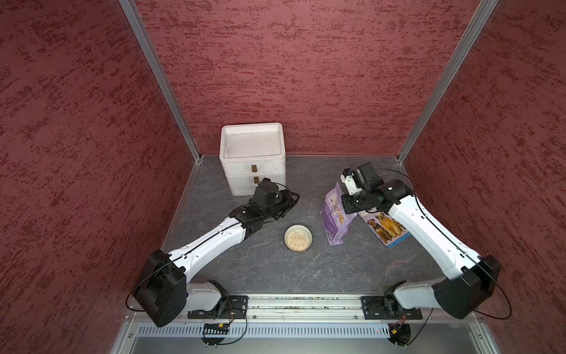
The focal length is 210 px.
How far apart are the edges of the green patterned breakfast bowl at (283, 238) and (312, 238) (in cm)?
12.1
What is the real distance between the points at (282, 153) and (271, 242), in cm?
37.9
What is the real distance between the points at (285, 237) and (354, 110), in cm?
67.6
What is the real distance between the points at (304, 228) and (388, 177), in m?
0.570
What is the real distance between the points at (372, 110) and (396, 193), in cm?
64.1
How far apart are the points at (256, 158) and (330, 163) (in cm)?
49.1
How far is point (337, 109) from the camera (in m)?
1.028
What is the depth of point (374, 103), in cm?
101.1
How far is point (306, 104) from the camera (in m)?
1.006
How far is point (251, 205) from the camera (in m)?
0.626
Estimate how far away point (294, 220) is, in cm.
97.5
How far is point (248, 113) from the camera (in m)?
1.049
